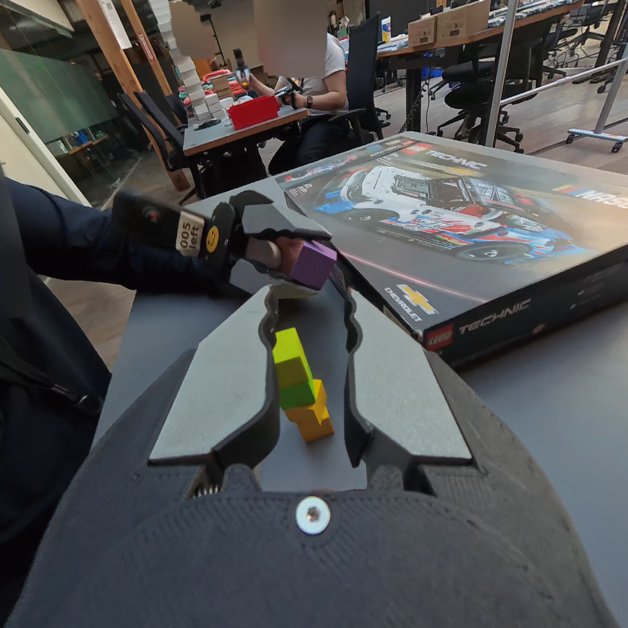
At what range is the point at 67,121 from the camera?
168.01 inches

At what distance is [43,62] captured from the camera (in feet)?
13.678

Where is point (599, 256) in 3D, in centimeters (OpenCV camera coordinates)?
(20.9, -4.2, 21.2)

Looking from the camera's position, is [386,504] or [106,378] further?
[106,378]

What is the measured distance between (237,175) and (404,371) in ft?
7.194

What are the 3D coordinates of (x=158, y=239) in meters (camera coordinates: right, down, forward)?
(-0.140, -0.067, 0.255)

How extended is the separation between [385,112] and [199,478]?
5018mm

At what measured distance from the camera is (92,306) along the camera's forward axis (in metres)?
2.122

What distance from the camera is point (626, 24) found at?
270.4 centimetres

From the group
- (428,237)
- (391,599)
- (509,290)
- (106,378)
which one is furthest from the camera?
(106,378)

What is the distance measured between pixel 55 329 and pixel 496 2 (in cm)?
325.3

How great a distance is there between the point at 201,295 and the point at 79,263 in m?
0.170

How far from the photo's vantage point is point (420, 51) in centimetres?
213.8

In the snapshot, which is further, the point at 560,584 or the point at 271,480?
the point at 271,480

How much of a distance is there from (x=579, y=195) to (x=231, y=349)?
14.16 inches

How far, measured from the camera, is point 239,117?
1.661m

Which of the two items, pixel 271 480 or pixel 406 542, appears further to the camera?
pixel 271 480

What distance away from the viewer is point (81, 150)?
4526 millimetres

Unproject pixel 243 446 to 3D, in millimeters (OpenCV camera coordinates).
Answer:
(-17, 31, 67)

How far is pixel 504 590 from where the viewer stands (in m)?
0.041

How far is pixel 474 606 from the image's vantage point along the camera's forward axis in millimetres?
40

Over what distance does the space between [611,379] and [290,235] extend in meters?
0.266

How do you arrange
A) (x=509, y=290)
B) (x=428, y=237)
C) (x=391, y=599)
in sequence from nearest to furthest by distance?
(x=391, y=599)
(x=509, y=290)
(x=428, y=237)
